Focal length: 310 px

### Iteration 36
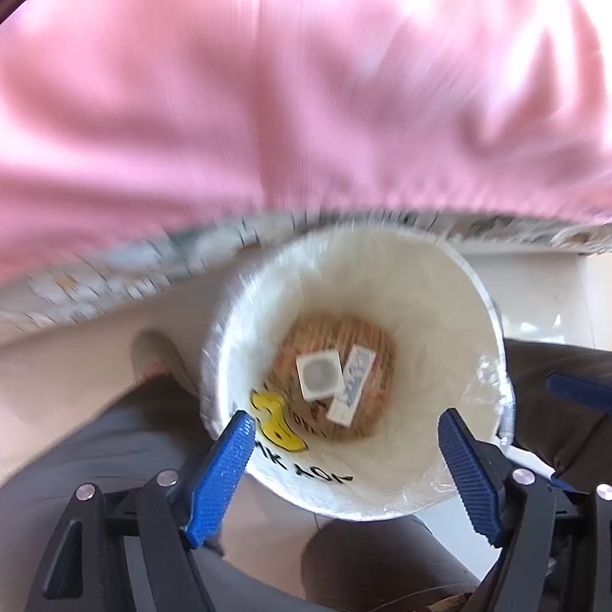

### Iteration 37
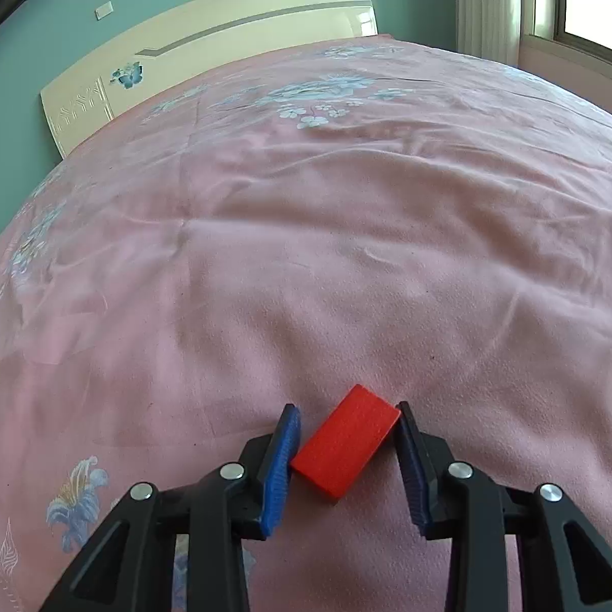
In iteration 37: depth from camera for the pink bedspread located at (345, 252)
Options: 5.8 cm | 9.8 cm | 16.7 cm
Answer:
16.7 cm
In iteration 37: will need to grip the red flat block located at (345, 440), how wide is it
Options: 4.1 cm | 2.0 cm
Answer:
2.0 cm
